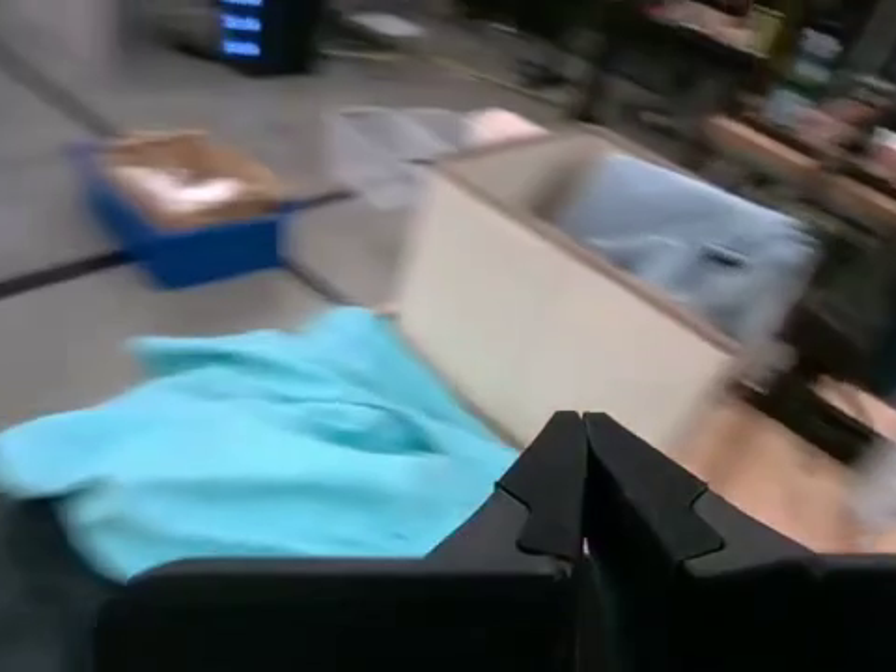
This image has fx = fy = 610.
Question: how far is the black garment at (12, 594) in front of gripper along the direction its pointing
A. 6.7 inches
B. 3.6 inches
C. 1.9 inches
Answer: A

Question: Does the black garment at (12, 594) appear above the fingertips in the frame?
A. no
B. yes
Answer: A

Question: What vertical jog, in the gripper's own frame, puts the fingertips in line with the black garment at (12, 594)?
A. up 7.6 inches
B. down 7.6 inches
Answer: B

